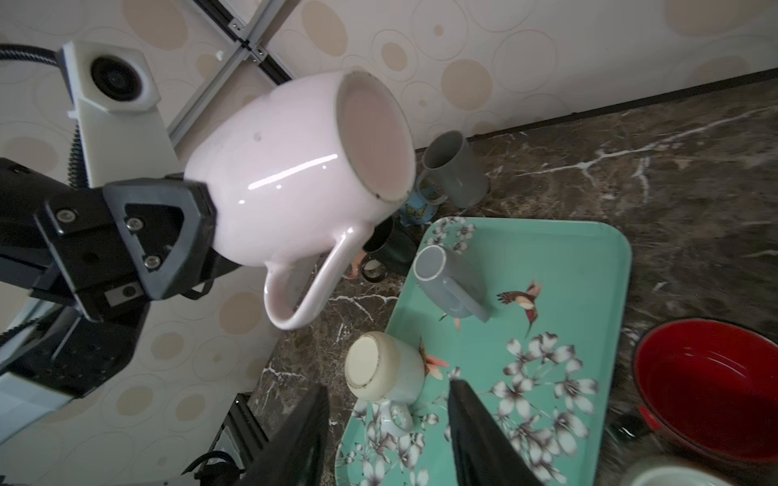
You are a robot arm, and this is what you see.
If you listed the objects in the order a Hebrew reader scans a line, which comes last, the grey mug at (449,280) or the white mug at (306,166)?
The white mug.
Suppose the grey mug at (449,280) leans over sideways onto the white mug at (306,166). Which side of the grey mug at (449,280) should be propped, right or left, camera's view?
Left.
A rangefinder aimed at the white mug at (306,166) accidentally measured the grey mug at (449,280) instead. Is the resulting reading for the white mug at (306,166) too high or too low?
Too high.
